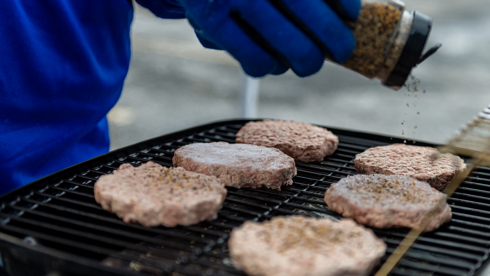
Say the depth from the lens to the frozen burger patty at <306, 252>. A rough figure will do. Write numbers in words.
Four hundred thirty-five millimetres
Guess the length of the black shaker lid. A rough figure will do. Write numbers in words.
Fifty-six millimetres
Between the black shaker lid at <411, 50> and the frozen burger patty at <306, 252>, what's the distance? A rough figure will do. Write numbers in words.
One hundred seventy millimetres
